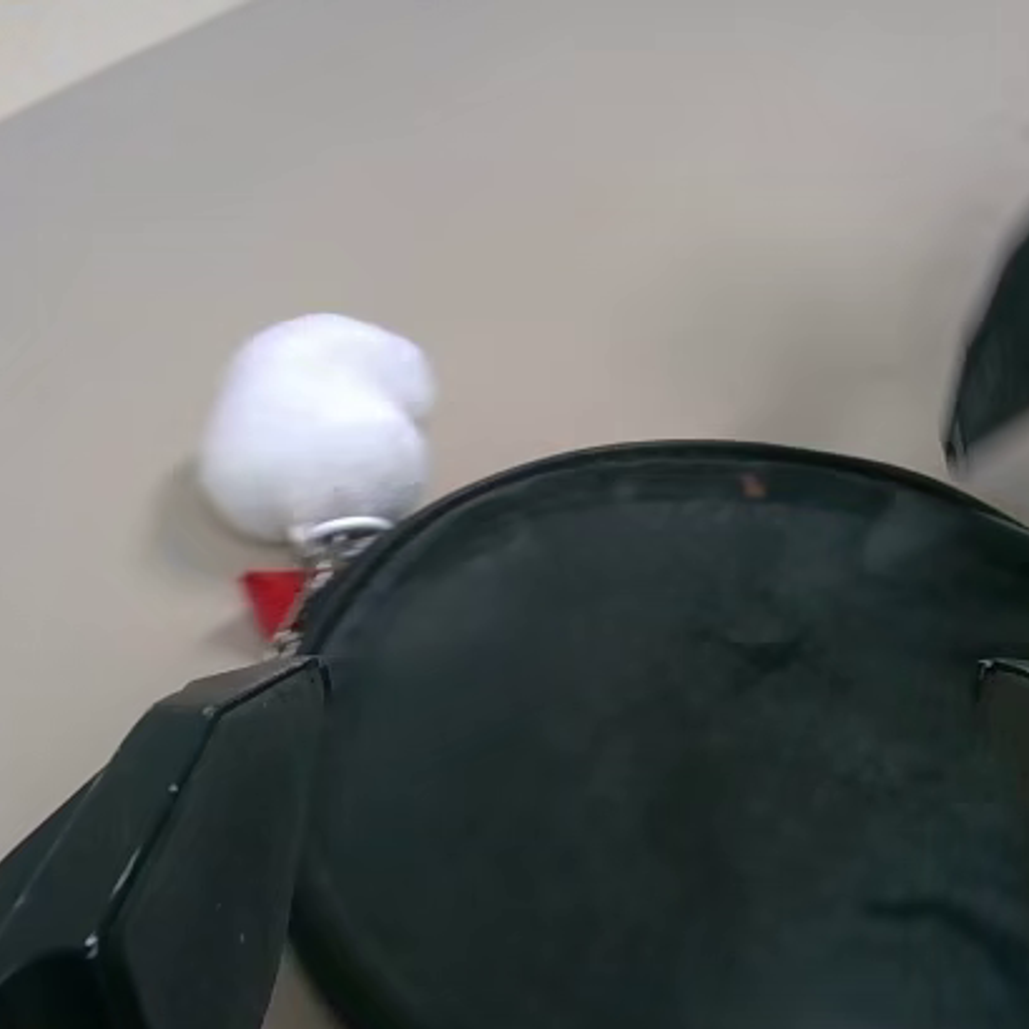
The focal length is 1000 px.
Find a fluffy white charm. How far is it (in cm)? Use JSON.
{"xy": [314, 440], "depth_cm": 24.8}
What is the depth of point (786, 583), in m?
0.212
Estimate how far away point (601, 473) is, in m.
0.232
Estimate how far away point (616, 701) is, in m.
0.192
